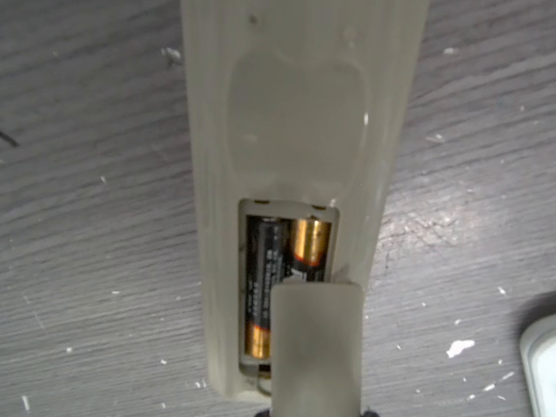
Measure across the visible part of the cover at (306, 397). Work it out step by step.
Physical size: about 2.3 cm
Opposite edges: (271, 397), (360, 399)
Size in the image = sqrt((360 - 271)^2 + (399 - 397)^2) = 89 px
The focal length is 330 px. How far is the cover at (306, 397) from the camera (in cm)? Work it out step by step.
Depth = focal length * physical size / size in the image = 330 * 2.3 / 89 = 8.5 cm
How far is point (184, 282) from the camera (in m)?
0.115
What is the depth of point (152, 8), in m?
0.078
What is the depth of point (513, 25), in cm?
8.0
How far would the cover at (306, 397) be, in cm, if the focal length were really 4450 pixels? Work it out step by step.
Depth = focal length * physical size / size in the image = 4450 * 2.3 / 89 = 115.0 cm
